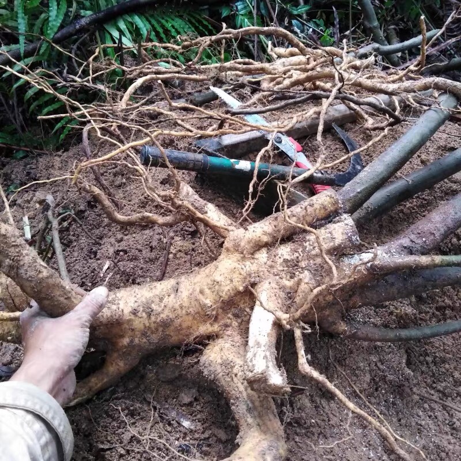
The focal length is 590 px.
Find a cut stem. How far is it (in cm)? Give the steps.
Pixel: (396, 155)
Opposite edges: (345, 205), (456, 98)
Span in the image = sqrt((456 - 345)**2 + (205 - 98)**2) = 154 px
Physical span ~ 33.0 cm
Distance from the camera = focal length * physical span / span in the image = 590 * 33.0 / 154 = 126.4 cm
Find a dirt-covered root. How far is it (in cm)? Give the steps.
Pixel: (265, 341)
Opposite edges: (264, 393), (268, 280)
Span in the image = sqrt((268 - 264)**2 + (393 - 280)**2) = 113 px
Physical span ~ 20.9 cm
Distance from the camera = focal length * physical span / span in the image = 590 * 20.9 / 113 = 109.1 cm
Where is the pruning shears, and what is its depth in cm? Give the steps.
Pixel: (278, 138)
Opposite edges: (211, 86), (329, 186)
Span in the image = sqrt((329 - 211)**2 + (186 - 86)**2) = 155 px
Physical span ~ 38.2 cm
Distance from the camera = focal length * physical span / span in the image = 590 * 38.2 / 155 = 145.4 cm
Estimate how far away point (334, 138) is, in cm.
158.8
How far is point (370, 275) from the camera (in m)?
1.20
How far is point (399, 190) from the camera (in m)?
1.33
